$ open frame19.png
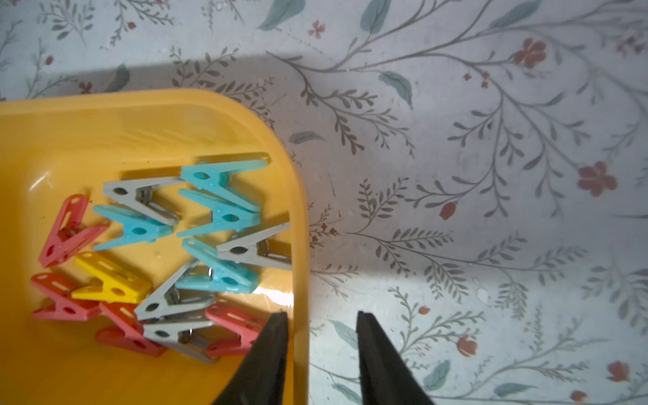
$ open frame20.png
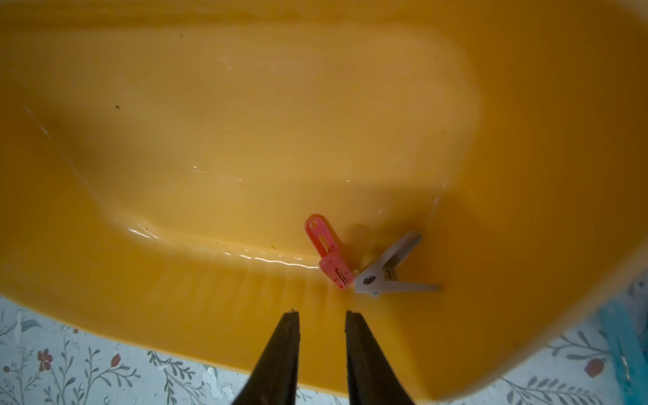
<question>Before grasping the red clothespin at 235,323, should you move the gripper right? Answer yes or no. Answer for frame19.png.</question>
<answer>no</answer>
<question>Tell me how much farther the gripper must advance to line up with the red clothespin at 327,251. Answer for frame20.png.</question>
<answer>Roughly 5.4 cm.</answer>
